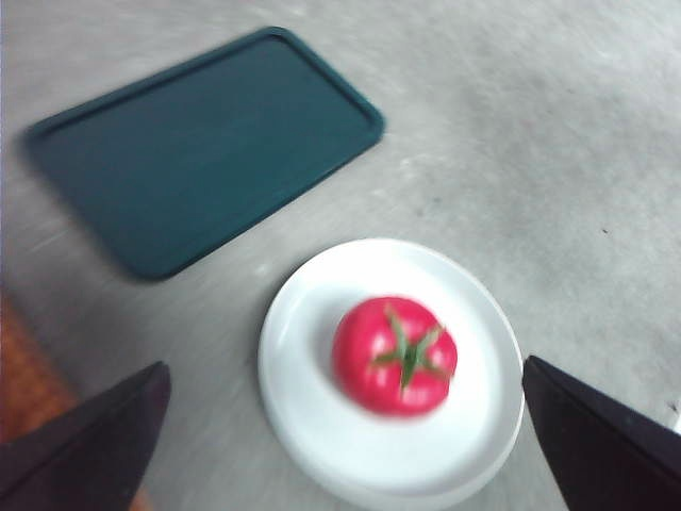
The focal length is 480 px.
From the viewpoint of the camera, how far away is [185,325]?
33.1cm

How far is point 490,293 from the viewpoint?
0.399m

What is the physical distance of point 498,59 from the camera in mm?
560

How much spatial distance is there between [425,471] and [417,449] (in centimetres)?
1.3

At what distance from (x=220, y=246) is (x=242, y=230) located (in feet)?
0.068

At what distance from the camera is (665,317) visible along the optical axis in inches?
16.87

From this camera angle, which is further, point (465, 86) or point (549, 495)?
point (465, 86)

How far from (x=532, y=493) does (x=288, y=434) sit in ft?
0.564

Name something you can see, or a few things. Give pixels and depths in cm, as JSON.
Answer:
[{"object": "tomato", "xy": [395, 355], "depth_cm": 29.1}, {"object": "plate", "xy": [309, 362], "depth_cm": 33.3}]

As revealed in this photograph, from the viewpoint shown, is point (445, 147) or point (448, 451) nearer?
point (448, 451)

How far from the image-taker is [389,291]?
1.230 feet

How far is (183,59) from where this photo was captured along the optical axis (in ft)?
1.473

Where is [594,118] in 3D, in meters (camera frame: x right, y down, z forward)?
(0.276, -0.154, 0.546)

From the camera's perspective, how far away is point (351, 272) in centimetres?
37.3

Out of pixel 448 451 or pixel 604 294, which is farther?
pixel 604 294

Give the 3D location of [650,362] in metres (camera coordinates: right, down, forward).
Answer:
(0.250, 0.088, 0.402)

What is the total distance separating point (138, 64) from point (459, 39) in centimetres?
34.8

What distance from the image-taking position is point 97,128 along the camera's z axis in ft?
1.275
